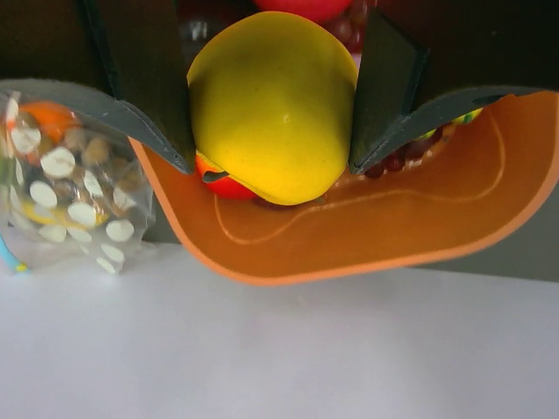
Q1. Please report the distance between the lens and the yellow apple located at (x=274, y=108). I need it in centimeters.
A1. 11.3 centimeters.

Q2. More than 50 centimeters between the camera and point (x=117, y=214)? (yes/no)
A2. No.

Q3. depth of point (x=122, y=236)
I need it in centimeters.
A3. 37.1 centimeters.

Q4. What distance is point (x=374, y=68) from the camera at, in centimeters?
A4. 10.9 centimeters.

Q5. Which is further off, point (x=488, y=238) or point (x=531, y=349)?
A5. Point (x=531, y=349).

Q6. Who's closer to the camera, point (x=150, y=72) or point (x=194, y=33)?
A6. Point (x=150, y=72).

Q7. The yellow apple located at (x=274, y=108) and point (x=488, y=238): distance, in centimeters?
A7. 20.6 centimeters.

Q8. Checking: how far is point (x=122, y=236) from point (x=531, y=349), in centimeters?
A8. 44.2 centimeters.

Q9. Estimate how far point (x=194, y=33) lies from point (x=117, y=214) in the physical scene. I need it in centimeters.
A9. 22.1 centimeters.

